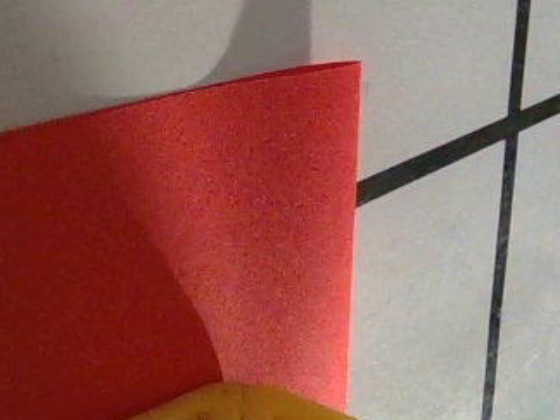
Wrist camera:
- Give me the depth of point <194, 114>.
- about 7.4 cm
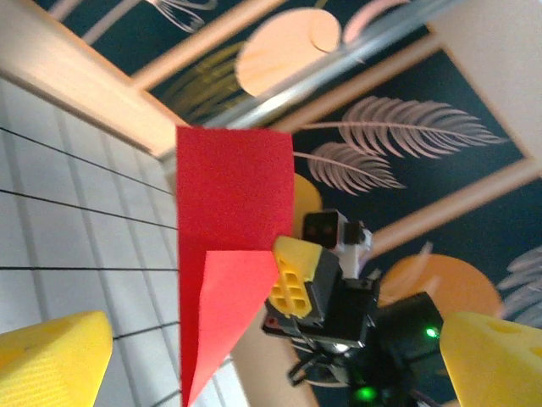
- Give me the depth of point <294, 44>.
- about 74.4 cm
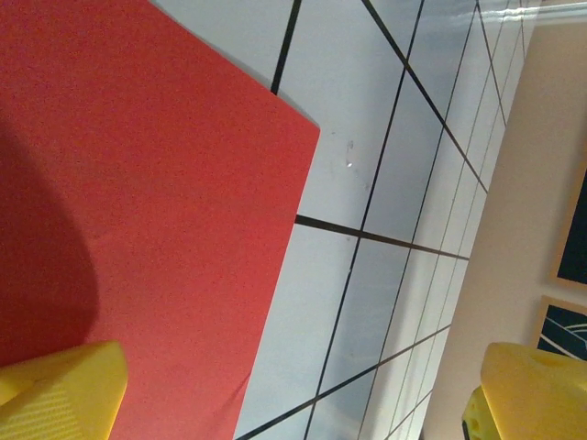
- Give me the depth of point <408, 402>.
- about 42.2 cm
